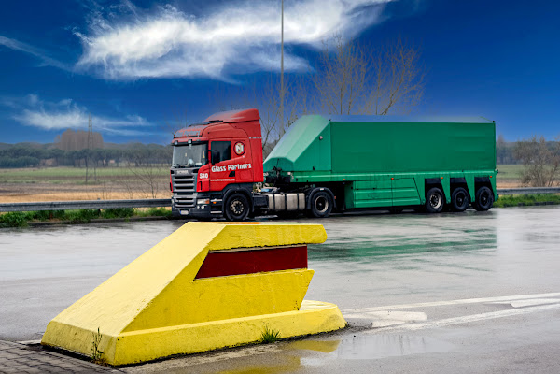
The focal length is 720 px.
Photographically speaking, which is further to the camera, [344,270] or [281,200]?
[281,200]

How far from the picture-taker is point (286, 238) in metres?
7.34

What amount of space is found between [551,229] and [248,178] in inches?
404

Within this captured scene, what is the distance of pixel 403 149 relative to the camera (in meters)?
29.8

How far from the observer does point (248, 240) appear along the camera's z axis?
707 centimetres

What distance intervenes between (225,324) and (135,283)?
3.14 feet

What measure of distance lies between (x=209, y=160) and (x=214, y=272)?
58.9 ft

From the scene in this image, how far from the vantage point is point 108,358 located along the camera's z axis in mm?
6227

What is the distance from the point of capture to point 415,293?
9.86 meters

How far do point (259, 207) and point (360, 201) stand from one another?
14.4ft

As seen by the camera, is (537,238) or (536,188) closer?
(537,238)

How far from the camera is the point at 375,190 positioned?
28828 mm

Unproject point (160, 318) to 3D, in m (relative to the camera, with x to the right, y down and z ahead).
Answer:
(-1.08, 1.18, 6.50)

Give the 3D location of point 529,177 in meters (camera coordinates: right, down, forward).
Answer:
(15.58, -0.61, 44.88)

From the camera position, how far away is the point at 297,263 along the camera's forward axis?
7.54m

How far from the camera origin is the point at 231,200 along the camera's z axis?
25.5 metres

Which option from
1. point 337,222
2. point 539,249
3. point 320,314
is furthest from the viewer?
point 337,222

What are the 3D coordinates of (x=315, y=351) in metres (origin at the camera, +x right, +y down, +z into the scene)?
(0.33, 1.53, 6.73)

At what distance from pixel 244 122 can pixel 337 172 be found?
4.99m

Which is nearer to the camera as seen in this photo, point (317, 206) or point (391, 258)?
point (391, 258)

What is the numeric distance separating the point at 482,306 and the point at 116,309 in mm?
4577

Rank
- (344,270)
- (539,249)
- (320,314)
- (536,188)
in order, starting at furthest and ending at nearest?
(536,188) → (539,249) → (344,270) → (320,314)

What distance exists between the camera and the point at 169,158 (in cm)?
2805
